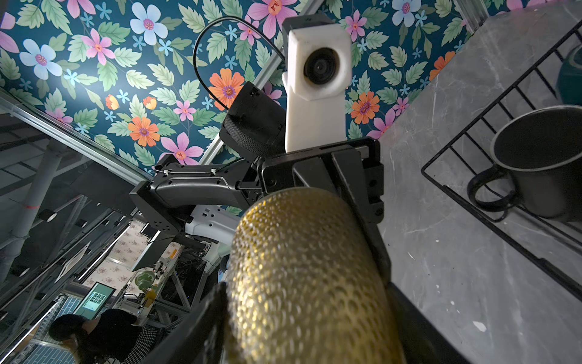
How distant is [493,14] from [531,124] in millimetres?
578

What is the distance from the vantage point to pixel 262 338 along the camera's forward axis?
60mm

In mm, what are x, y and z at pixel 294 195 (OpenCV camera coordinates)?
(-4, 9, 92)

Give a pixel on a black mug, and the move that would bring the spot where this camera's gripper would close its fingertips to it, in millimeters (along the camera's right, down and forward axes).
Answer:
(542,163), offset (235, -61, 105)

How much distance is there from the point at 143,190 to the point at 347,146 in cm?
34.2

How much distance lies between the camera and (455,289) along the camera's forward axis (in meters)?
0.299

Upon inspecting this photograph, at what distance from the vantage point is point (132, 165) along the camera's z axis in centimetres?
67.6

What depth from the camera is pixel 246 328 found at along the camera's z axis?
63 millimetres

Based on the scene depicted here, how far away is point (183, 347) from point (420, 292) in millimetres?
379

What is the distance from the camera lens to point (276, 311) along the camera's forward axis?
0.062 m

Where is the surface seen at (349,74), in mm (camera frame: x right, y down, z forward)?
(28, -58, 125)

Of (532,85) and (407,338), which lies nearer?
(407,338)

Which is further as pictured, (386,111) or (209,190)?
(386,111)

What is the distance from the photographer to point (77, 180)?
2.367ft

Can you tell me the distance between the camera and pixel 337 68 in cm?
12.3

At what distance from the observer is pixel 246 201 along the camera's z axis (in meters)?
0.291

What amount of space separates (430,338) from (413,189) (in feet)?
1.427

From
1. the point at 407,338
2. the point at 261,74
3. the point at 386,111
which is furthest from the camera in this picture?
the point at 386,111
